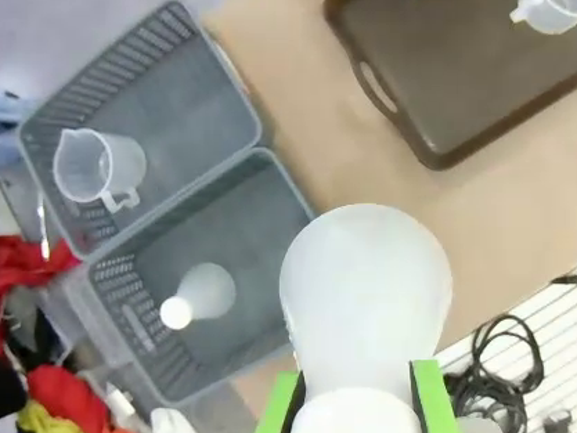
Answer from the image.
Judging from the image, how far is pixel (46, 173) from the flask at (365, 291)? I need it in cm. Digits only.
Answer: 61.3
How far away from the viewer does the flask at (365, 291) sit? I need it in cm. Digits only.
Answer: 18.0
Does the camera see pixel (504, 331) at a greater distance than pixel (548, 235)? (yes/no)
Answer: yes
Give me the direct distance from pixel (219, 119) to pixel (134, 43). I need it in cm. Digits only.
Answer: 16.3
